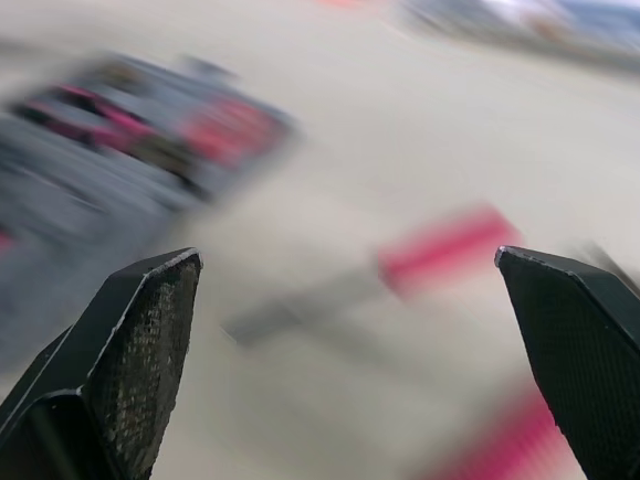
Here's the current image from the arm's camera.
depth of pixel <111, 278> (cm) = 7.2
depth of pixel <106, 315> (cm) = 6.4
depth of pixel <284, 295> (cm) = 22.8
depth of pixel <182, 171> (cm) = 27.4
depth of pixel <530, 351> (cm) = 9.1
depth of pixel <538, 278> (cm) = 8.6
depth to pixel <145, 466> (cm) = 6.8
